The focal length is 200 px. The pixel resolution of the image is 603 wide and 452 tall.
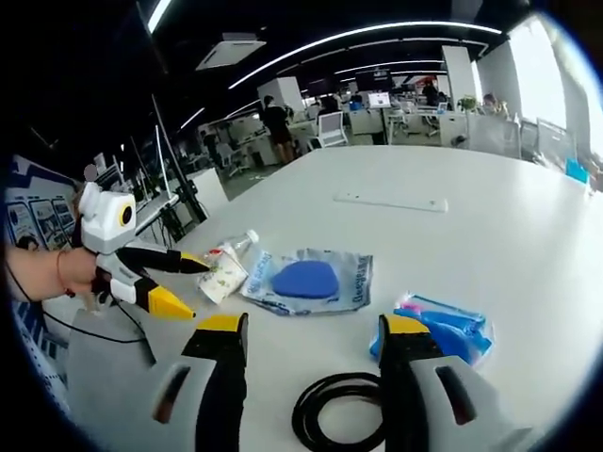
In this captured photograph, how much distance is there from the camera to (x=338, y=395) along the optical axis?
0.16 m

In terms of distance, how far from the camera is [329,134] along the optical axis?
269.3 centimetres

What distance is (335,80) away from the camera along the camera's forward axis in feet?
9.78

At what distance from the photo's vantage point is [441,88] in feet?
11.28

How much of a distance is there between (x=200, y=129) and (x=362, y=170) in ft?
18.98

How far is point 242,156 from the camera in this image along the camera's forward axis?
4.50 metres

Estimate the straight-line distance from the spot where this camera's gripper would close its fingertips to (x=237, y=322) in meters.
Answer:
0.06

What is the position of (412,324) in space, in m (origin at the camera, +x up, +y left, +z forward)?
(-0.050, -0.053, 0.086)

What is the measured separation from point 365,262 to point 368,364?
160 mm

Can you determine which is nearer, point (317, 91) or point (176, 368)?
point (176, 368)

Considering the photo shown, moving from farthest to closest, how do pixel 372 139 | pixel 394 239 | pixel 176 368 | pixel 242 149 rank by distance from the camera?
pixel 242 149
pixel 372 139
pixel 394 239
pixel 176 368

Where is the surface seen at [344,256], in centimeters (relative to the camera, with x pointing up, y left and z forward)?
(-4.7, -5.7, 33.3)

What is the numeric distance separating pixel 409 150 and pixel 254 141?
4.21 m

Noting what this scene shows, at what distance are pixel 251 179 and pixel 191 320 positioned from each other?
3.83m

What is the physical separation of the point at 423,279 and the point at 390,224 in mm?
154

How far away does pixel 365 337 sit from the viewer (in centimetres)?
21.7

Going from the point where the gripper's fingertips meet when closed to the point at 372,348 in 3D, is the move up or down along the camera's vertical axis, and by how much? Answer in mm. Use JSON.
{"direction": "down", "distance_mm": 82}

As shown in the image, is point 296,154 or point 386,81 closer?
point 386,81

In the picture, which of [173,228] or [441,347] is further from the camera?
[173,228]

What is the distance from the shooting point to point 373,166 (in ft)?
2.27

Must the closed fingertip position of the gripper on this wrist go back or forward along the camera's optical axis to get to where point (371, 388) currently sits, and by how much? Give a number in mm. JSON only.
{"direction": "forward", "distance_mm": 25}

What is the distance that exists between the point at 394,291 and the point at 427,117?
4.95 meters

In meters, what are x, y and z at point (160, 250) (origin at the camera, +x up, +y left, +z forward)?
(-0.030, 0.207, 0.216)

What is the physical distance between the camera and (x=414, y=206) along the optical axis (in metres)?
0.42

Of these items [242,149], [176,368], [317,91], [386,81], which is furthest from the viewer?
[242,149]

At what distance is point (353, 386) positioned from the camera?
0.16 meters

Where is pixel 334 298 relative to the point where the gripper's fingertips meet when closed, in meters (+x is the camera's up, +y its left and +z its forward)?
(-0.045, -0.023, 0.150)
